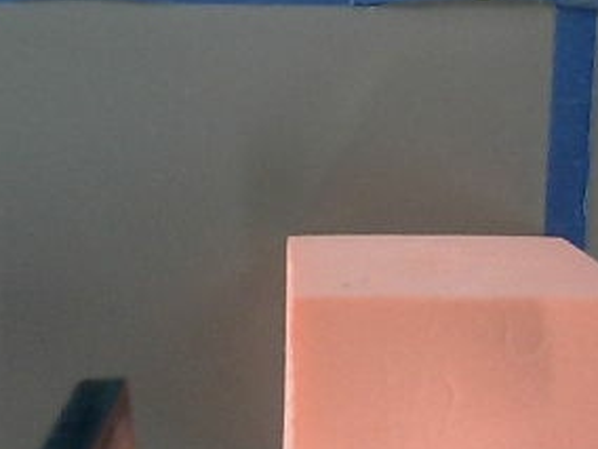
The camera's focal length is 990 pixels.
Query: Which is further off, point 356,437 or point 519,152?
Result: Point 519,152
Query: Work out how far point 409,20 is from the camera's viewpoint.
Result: 8.5 inches
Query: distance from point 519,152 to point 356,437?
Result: 3.3 inches
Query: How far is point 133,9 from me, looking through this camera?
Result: 8.5 inches
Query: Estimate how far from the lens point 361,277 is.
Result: 7.0 inches
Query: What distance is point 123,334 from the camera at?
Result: 9.0 inches
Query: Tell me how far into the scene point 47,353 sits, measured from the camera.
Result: 9.0 inches
